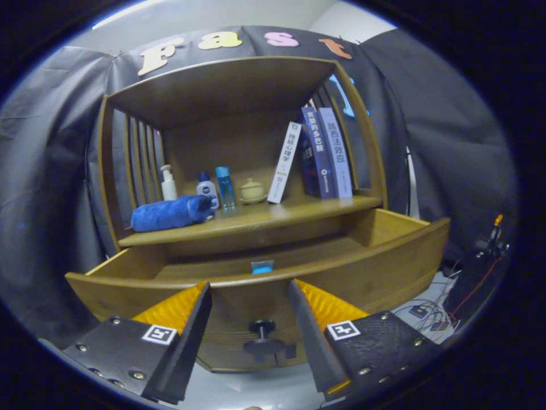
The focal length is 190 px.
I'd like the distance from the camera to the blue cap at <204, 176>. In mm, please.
557
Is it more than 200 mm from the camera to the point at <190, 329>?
No.
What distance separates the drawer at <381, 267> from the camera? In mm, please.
157
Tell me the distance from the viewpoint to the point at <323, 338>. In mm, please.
61
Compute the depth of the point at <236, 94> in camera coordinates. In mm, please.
452
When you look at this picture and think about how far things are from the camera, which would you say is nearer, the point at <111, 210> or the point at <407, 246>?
point at <407, 246>
